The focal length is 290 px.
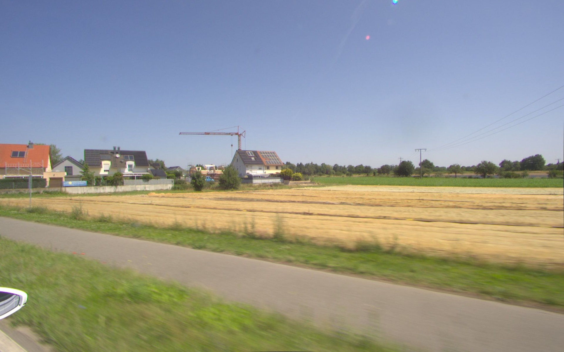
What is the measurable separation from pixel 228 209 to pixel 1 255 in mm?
17962

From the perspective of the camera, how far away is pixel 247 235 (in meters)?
9.36

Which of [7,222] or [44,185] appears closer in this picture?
[7,222]

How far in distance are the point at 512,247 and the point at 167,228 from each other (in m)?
11.5

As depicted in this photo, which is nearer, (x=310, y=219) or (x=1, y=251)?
(x=1, y=251)

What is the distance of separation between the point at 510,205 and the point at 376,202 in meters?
11.0

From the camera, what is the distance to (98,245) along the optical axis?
8.78 meters

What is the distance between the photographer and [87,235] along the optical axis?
33.7 ft

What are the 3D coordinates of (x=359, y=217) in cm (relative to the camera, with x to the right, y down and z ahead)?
(471, 213, 1767)

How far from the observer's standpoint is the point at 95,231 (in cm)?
1130

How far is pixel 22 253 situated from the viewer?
6.17 m

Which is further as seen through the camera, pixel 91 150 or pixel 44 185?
pixel 91 150

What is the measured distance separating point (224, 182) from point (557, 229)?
6881cm

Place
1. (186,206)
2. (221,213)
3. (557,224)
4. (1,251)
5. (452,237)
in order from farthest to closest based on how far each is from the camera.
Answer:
(186,206), (221,213), (557,224), (452,237), (1,251)

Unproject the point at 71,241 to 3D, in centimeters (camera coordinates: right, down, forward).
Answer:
(-679, 187, 930)

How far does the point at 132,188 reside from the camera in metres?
66.8

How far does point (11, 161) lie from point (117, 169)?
2036 centimetres

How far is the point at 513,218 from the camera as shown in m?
16.0

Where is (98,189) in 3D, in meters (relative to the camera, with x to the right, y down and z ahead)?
(-40.20, 1.65, 63.14)

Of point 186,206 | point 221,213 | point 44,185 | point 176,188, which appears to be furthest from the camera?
point 176,188

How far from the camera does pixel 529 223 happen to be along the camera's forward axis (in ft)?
45.8

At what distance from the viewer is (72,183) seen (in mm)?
60598

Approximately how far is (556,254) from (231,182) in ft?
228
